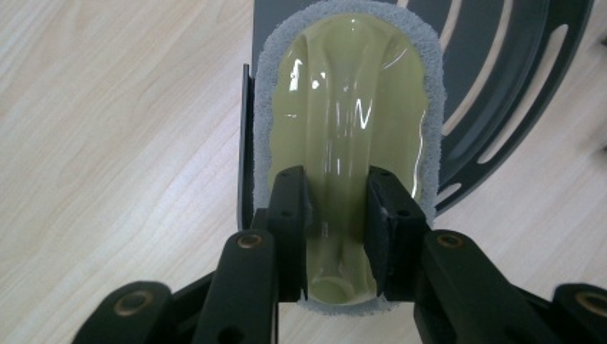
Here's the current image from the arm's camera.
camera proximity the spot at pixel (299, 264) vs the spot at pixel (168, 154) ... The spot at pixel (299, 264)
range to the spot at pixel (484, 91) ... 23.6cm
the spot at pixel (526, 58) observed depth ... 23.3cm
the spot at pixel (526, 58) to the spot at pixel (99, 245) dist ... 34.8cm
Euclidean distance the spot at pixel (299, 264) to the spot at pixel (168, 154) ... 18.2cm
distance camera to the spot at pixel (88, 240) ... 22.5cm
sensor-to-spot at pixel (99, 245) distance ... 22.6cm
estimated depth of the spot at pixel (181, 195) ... 22.8cm
